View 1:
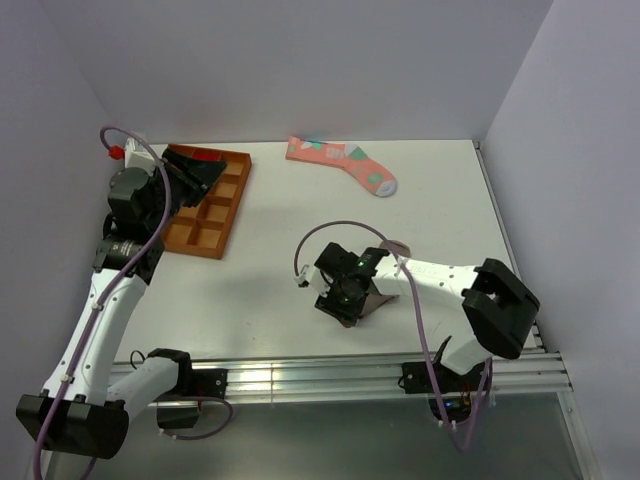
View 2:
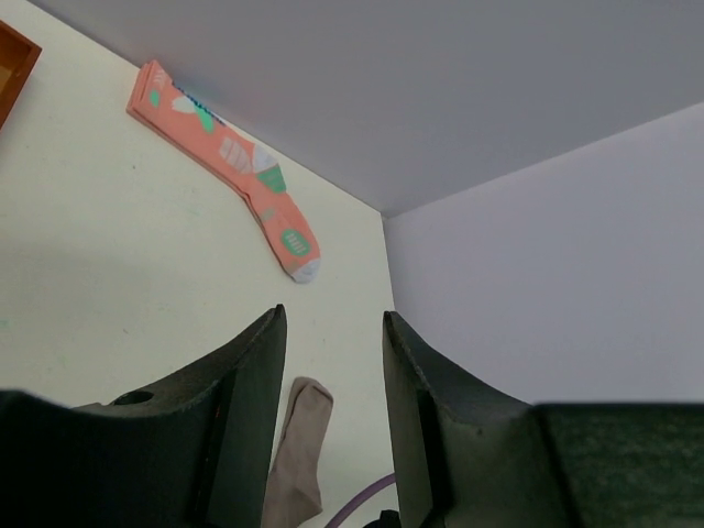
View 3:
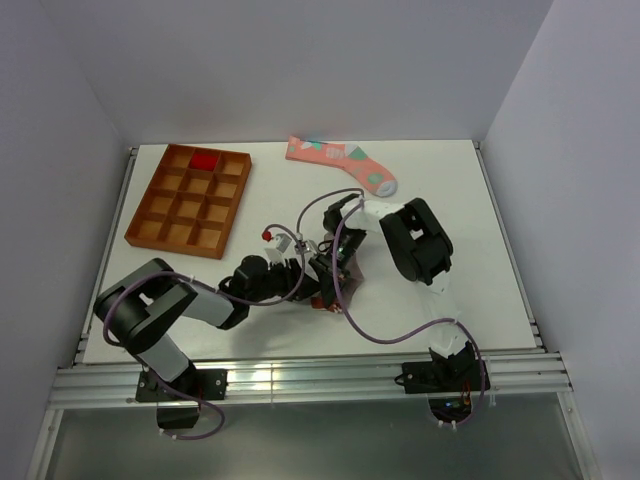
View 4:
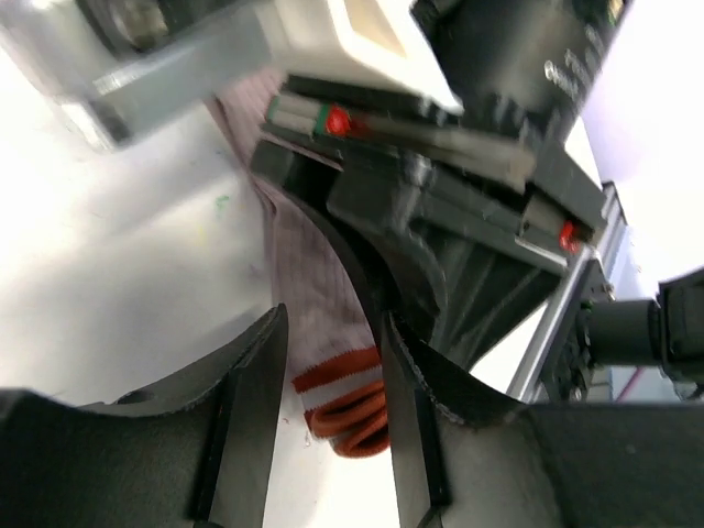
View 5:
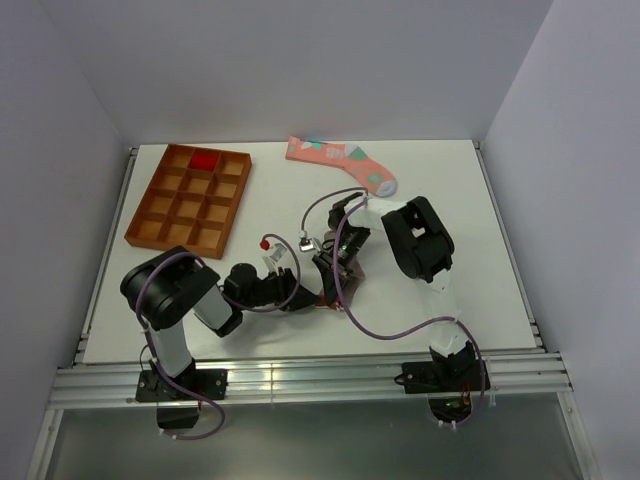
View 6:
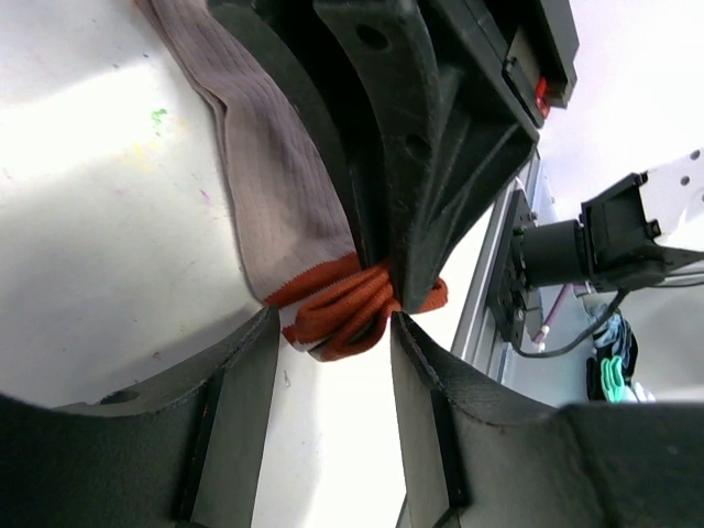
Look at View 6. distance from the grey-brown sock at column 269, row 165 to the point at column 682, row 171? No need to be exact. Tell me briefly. About 0.31 meters, straight-line.
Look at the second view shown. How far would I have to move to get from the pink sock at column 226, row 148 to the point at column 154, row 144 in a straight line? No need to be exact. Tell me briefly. About 0.11 meters.
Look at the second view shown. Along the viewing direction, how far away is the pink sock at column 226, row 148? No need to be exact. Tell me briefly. Around 0.62 meters.
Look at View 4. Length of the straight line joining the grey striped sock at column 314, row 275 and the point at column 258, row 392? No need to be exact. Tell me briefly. Around 0.10 meters, point to point.
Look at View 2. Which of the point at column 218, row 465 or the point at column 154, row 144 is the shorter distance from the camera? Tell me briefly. Should be the point at column 218, row 465.
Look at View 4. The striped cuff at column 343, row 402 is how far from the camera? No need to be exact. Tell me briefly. Roughly 0.16 meters.
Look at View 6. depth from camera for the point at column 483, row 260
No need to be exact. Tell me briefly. The camera is 0.39 meters from the point at column 483, row 260.
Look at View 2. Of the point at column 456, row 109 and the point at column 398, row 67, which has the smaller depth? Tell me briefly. That would be the point at column 398, row 67.
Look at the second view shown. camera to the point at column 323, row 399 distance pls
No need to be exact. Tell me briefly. I'd say 0.65 meters.
